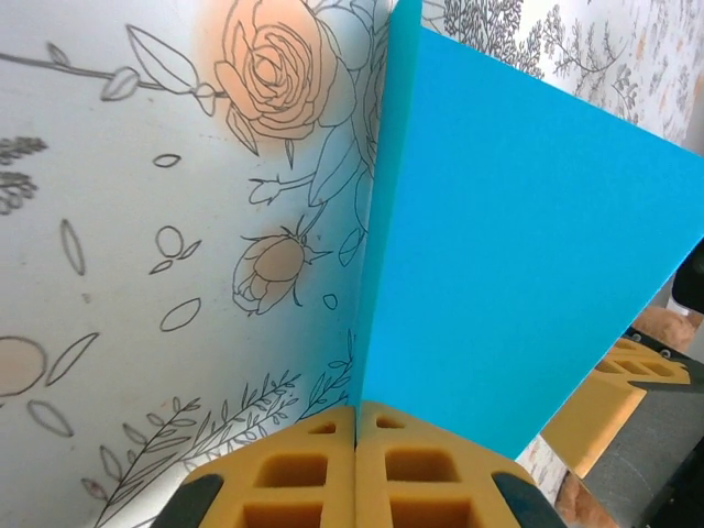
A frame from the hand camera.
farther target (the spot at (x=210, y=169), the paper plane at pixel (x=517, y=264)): the paper plane at pixel (x=517, y=264)
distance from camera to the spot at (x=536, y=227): 3.9 inches
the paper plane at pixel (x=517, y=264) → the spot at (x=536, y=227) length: 0.4 inches
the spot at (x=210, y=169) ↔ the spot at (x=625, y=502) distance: 6.6 inches
